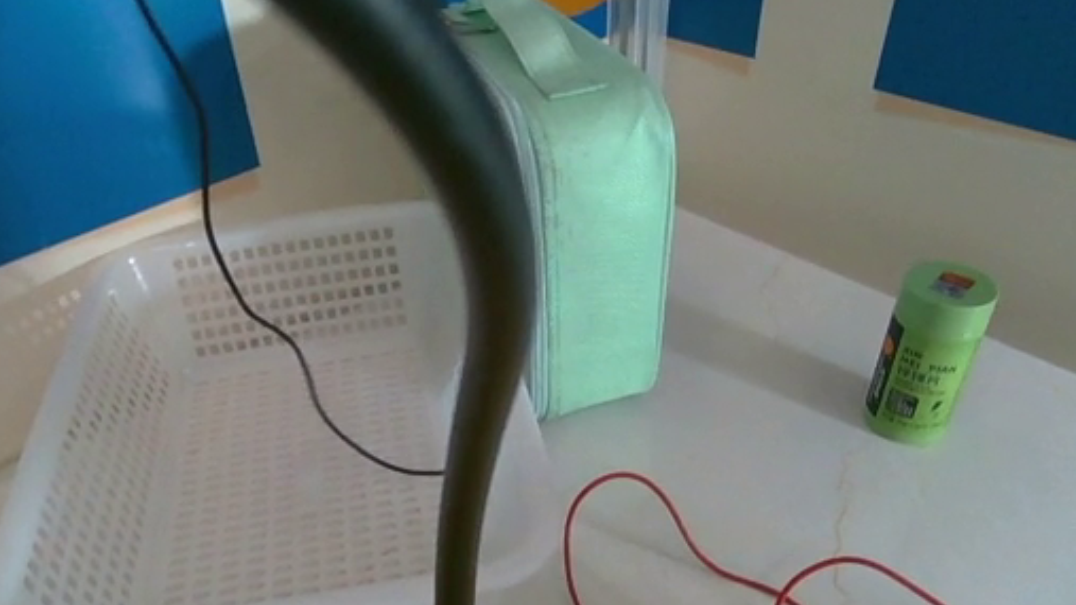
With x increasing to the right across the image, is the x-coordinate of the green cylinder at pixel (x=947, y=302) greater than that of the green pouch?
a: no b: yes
b
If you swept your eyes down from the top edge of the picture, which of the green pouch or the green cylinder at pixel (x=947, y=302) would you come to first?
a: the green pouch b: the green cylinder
a
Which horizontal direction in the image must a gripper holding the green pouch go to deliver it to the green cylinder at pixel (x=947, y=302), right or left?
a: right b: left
a
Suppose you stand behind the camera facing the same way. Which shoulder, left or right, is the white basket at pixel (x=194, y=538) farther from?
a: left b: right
b
